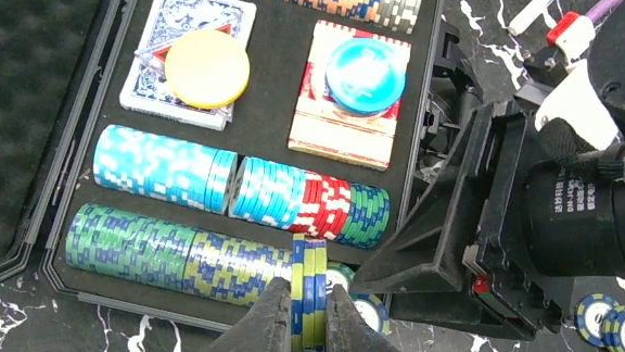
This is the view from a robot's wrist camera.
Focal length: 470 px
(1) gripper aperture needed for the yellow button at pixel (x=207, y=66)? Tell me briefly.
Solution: 1.9 inches, roughly.
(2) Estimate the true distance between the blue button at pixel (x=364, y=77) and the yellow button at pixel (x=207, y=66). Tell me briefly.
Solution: Somewhere around 3.7 inches.
